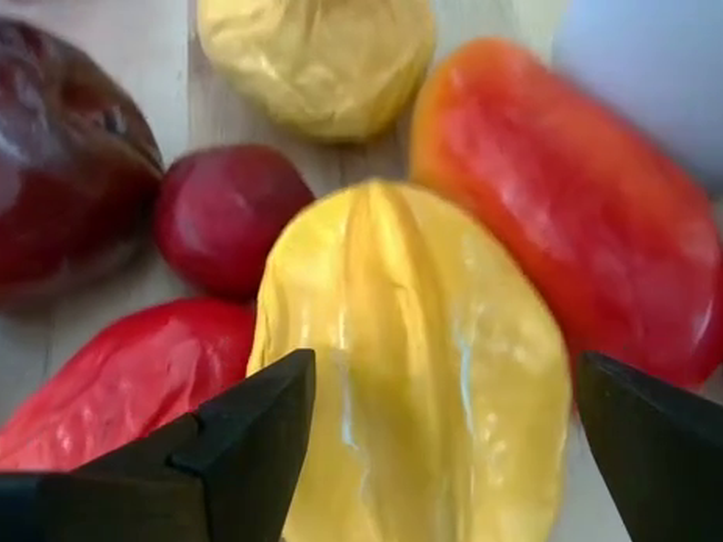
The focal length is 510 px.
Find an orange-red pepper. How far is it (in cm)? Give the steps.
Location: (570, 219)
Edges: (443, 62), (721, 360)
Size in the image = √((721 − 443)² + (360 − 62)²) = 408 px
True size ≈ 10.9 cm
Depth = focal length × true size ÷ size in the image = 510 × 10.9 ÷ 408 = 13.6 cm
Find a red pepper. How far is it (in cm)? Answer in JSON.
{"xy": [117, 389], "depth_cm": 11.2}
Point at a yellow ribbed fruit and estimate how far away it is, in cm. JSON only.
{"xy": [406, 360], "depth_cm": 10.3}
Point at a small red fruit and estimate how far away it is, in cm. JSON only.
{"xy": [225, 211], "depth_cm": 13.1}
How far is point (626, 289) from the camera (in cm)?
12.0
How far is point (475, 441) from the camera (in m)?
0.105
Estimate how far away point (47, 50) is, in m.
0.128
